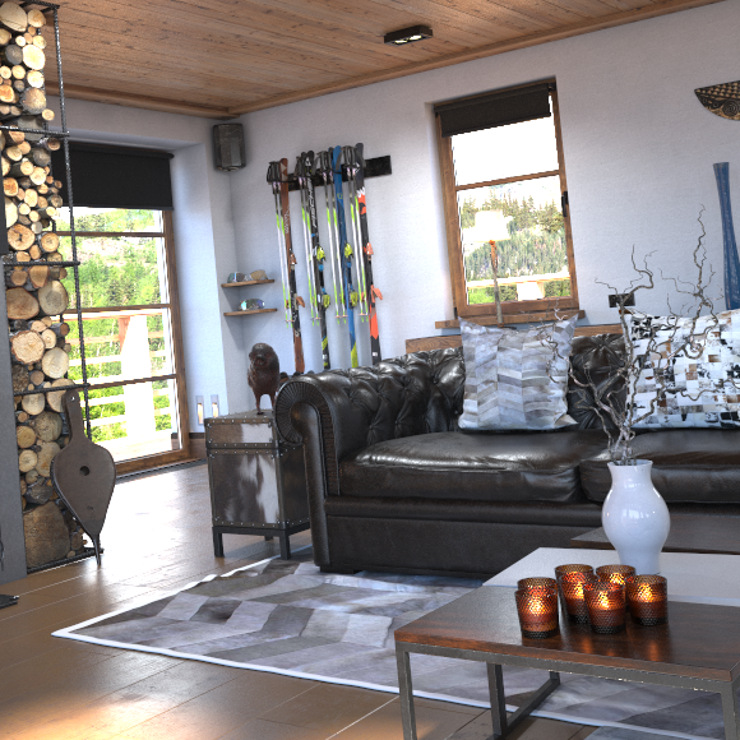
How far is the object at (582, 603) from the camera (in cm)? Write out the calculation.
Endpoints: (516, 601), (667, 596)
Physical size ≈ 30.1 cm
Size in pixels = √((667 - 516)² + (601 - 596)²) = 151 px
Focal length ≈ 1130 px
Depth = focal length × physical size / size in pixels = 1130 × 30.1 / 151 = 225.3 cm
